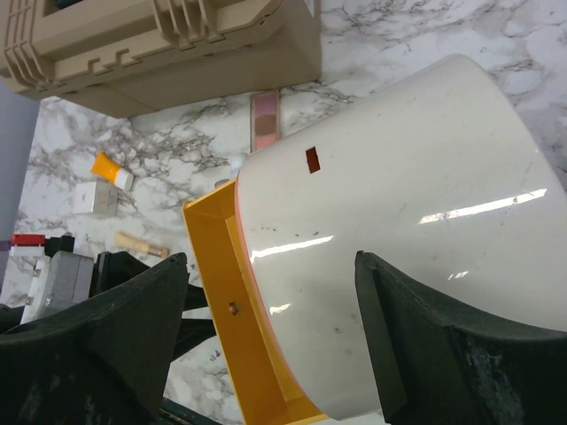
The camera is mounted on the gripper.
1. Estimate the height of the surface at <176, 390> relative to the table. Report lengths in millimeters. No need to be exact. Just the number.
0
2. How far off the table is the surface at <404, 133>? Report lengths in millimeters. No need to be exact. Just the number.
244
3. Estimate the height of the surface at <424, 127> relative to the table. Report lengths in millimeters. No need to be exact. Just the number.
245
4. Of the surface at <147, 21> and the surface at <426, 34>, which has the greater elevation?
surface at <147, 21>
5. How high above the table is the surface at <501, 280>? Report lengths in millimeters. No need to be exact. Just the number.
244
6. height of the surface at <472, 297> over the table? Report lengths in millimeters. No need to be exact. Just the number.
244
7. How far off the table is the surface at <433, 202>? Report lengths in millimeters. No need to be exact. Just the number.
252
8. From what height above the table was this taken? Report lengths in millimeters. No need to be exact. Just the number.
441
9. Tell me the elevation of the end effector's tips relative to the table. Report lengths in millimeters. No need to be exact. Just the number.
307
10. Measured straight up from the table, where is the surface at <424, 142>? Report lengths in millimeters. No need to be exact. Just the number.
247
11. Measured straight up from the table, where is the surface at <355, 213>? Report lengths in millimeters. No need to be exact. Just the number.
252
